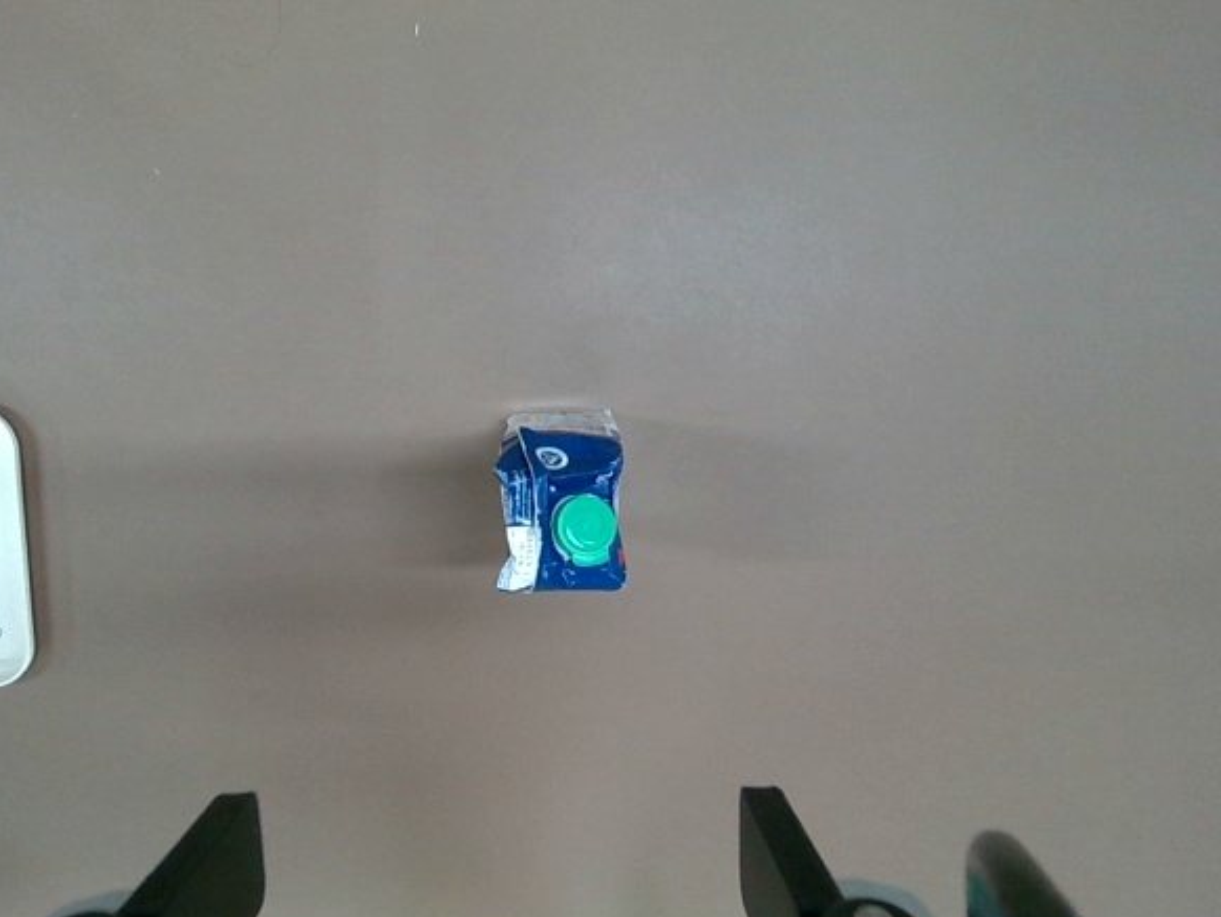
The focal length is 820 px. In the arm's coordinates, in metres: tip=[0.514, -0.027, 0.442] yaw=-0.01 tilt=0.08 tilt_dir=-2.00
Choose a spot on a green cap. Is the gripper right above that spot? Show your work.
Green cap: at (584, 519)
Spot straight below the gripper: (542, 537)
Error right in the picture ~ 0.021 m
Error up in the picture ~ 0.009 m
Picture right, in the arm's axes = (cos(yaw), sin(yaw)) = (cos(-0.01), sin(-0.01)) = (1.000, -0.010)
Picture up, in the arm's axes = (-sin(yaw), cos(yaw)) = (0.010, 1.000)
Move = error right * picture right + error up * picture up = 0.021 * (1.000, -0.010) + 0.009 * (0.010, 1.000) = (0.021, 0.009) m
Target = tip + move = (0.514, -0.027) + (0.021, 0.009) = (0.535, -0.018) m
Length of the move = sqrt(0.021**2 + 0.009**2) = 0.023 m
Lined up (within 0.02 m)? 0.023 >= 0.02, so no
